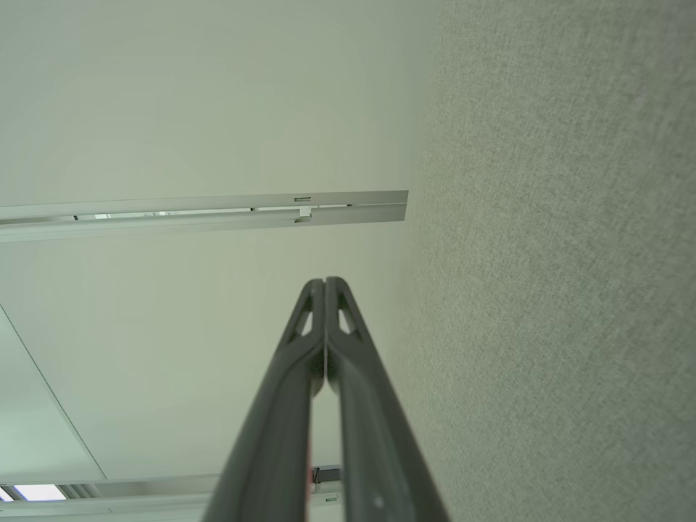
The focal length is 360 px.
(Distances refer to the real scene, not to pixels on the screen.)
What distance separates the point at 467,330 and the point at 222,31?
0.490 metres

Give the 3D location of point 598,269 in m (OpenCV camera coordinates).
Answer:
(0.105, 0.004, 0.160)

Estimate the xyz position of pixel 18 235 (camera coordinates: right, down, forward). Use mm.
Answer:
(-570, -45, 557)

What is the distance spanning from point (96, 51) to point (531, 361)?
24.06 inches

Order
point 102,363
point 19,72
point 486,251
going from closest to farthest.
point 486,251 < point 19,72 < point 102,363

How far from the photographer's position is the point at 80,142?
0.498 meters

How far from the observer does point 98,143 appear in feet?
1.652

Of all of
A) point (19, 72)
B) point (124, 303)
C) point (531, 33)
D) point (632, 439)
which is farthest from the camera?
point (124, 303)

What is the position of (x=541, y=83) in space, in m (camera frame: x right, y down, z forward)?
(0.097, -0.090, 0.188)

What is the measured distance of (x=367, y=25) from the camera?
52.0cm

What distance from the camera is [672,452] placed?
0.441ft

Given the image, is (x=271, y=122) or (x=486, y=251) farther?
(x=271, y=122)

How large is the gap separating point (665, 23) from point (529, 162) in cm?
8.0

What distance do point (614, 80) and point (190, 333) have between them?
0.744 metres

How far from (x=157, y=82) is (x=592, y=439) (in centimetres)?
59.2

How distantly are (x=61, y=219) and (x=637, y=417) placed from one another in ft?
2.427

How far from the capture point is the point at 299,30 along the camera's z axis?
49.2cm

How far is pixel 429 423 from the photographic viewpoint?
1.144ft

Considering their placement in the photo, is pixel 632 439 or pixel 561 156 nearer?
pixel 632 439

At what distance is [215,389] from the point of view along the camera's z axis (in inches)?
31.36

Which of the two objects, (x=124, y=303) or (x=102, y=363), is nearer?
(x=124, y=303)

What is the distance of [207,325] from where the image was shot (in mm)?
709

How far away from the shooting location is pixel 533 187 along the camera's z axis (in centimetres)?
19.7
